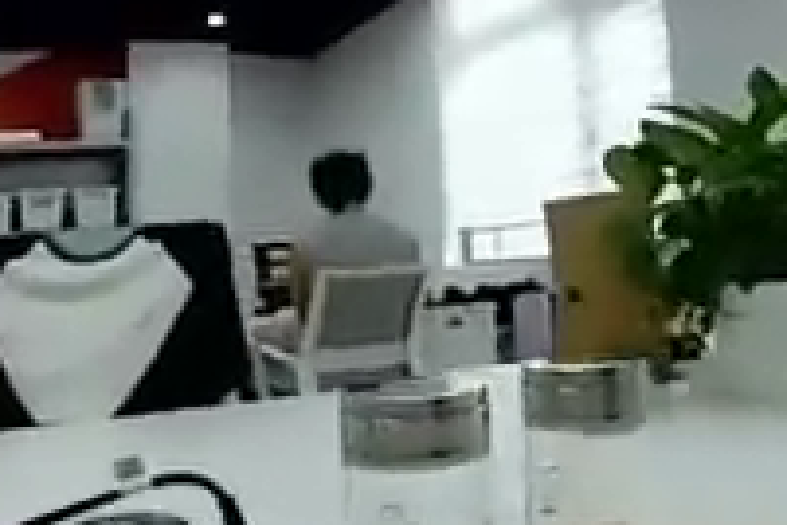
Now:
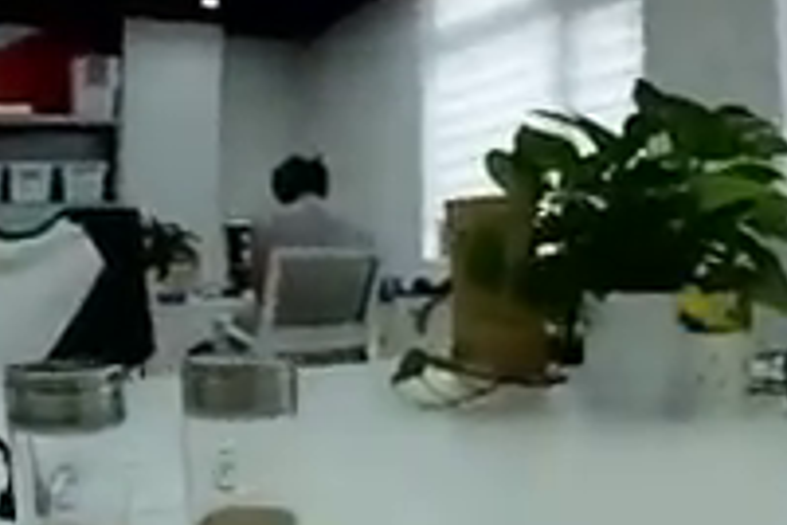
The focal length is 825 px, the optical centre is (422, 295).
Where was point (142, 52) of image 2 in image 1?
[149, 74]
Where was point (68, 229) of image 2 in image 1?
[146, 247]
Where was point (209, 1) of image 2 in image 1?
[215, 19]
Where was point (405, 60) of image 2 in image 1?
[419, 70]
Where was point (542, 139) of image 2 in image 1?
[668, 132]
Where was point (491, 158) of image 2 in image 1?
[610, 154]
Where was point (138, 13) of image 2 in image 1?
[143, 35]
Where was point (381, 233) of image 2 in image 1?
[420, 244]
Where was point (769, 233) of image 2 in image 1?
out of view
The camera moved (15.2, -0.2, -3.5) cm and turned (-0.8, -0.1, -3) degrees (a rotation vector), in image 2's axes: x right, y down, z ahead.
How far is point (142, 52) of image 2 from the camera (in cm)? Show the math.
In image 1: (149, 74)
Lens distortion: too large to triangulate
Depth ≈ 497.7 cm
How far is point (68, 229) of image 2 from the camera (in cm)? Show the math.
In image 1: (146, 247)
Lens distortion: too large to triangulate
Depth ≈ 117.8 cm
